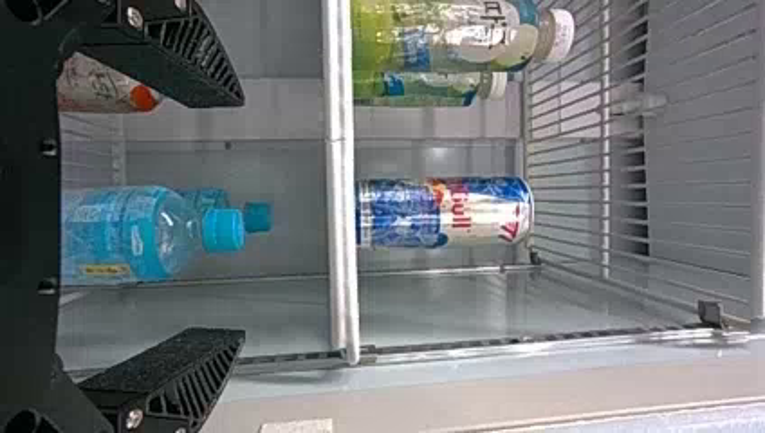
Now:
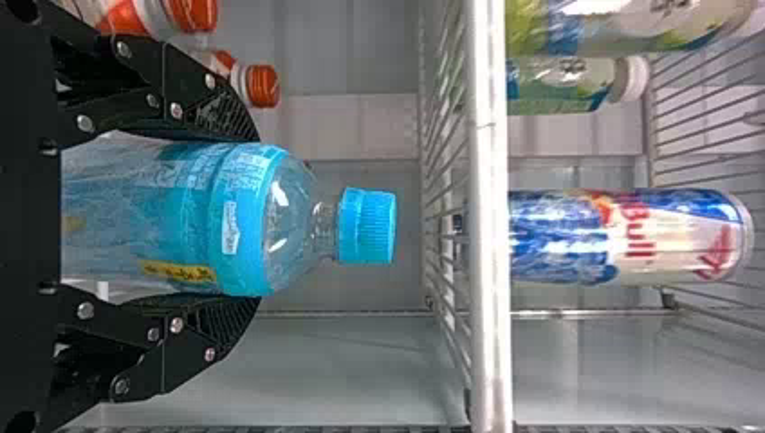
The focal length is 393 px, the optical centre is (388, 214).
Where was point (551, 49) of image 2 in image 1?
[410, 68]
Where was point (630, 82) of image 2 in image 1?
[493, 83]
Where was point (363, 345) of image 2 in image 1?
[278, 303]
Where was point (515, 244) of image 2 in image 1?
[373, 219]
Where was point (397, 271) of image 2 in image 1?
[314, 240]
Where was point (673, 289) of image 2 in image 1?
[538, 248]
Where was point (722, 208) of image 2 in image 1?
[519, 191]
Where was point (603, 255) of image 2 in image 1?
[436, 226]
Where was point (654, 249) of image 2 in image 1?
[470, 222]
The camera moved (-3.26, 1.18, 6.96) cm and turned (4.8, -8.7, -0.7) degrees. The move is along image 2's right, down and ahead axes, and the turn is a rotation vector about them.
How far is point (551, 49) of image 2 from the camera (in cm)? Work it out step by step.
In image 1: (410, 68)
Lens distortion: small
Without the rotation = (410, 68) rotated by (-4.8, 8.7, 0.7) degrees = (471, 103)
Shift in x = 471 - 551 = -80 px
Pixels from centre = 471 - 388 = 83 px
Depth = (focal length · move right - pixels from centre · move ahead) / shift = (393 · (-3.26) - 83 · 6.96) / (-80) = (-1281.18 - 577.68) / (-80) = -1858.86 / (-80) = 23.2 cm
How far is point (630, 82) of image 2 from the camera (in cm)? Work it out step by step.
In image 1: (493, 83)
Lens distortion: small
Without the rotation = (493, 83) rotated by (-4.8, 8.7, 0.7) degrees = (558, 114)
Shift in x = 558 - 630 = -72 px
Pixels from centre = 558 - 388 = 170 px
Depth = (focal length · move right - pixels from centre · move ahead) / shift = (393 · (-3.26) - 170 · 6.96) / (-72) = (-1281.18 - 1183.2) / (-72) = -2464.38 / (-72) = 34.2 cm
